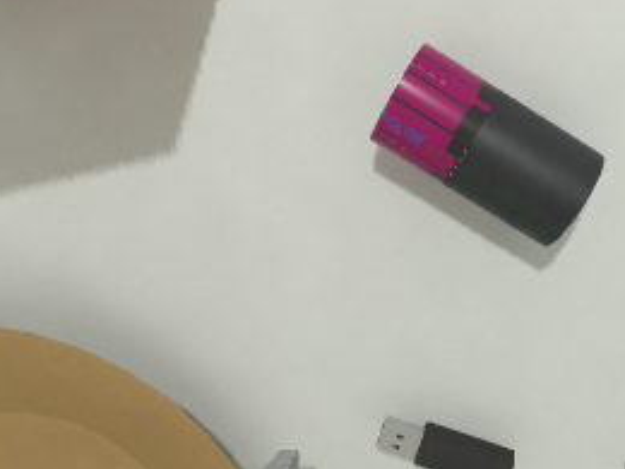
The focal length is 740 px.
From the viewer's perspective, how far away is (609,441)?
202mm

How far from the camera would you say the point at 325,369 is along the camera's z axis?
0.217m

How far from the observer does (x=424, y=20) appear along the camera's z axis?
0.183 metres

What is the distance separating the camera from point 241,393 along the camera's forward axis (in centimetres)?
22.6

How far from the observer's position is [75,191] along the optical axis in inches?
8.65

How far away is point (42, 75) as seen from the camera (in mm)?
212
